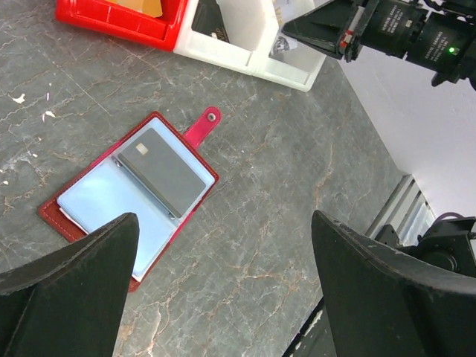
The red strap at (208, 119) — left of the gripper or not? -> yes
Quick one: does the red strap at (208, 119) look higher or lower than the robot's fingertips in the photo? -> higher
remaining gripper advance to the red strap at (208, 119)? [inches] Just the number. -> 8.3
